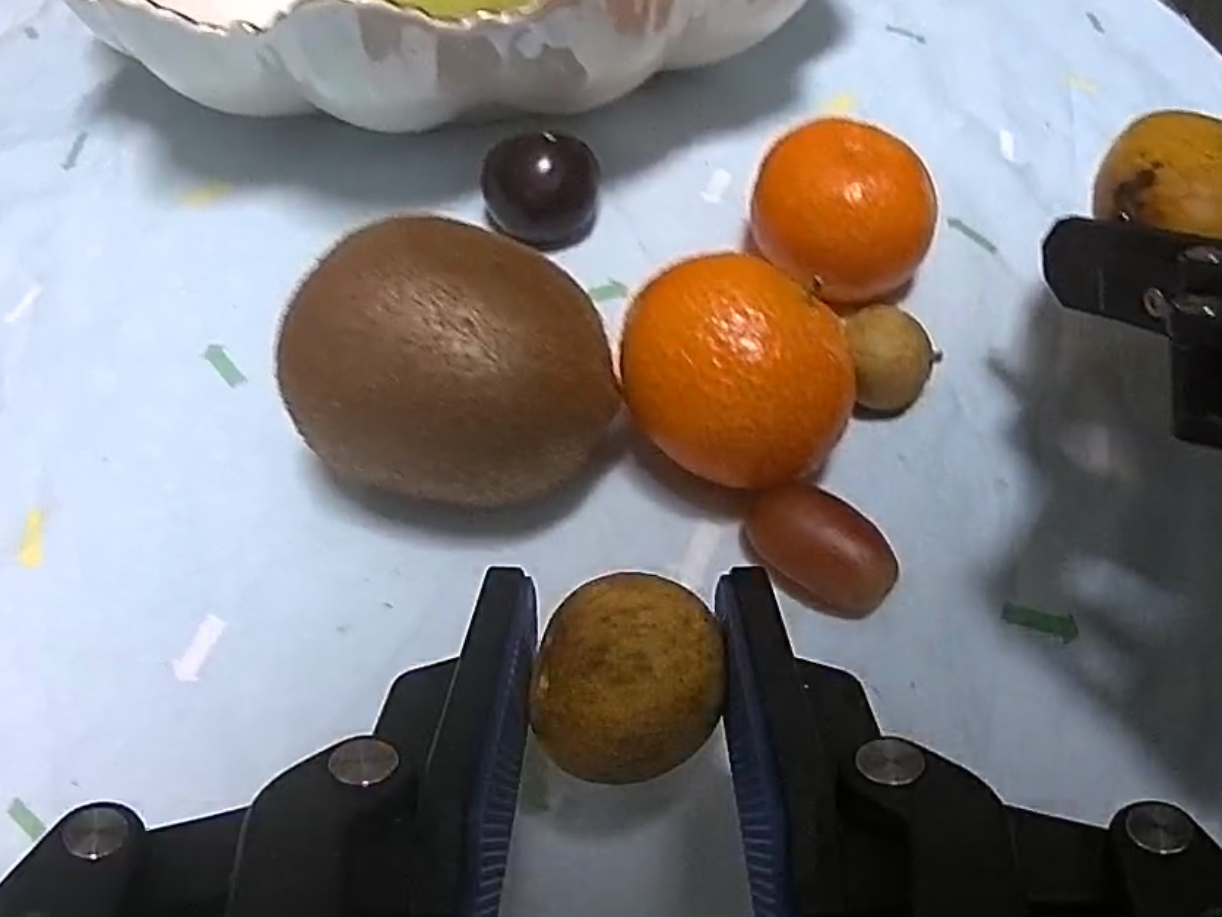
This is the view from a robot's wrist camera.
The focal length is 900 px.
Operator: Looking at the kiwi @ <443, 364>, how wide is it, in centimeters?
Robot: Around 6 cm, I'd say.
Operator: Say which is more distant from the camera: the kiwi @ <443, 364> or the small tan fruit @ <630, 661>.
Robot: The kiwi is the more distant one.
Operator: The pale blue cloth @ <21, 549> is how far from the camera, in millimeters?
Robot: Close to 157 mm.
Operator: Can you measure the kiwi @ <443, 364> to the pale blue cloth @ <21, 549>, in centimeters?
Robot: It's about 11 cm.
